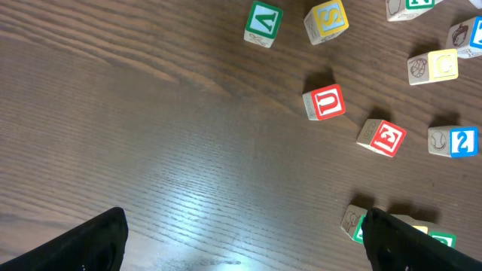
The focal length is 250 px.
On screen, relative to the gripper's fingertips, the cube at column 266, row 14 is higher.
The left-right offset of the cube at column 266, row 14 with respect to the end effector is 23 mm right.
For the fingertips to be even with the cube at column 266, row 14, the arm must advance 189 mm.
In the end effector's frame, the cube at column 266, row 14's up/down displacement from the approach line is 74 mm up.
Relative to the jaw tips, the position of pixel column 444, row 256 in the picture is lower.
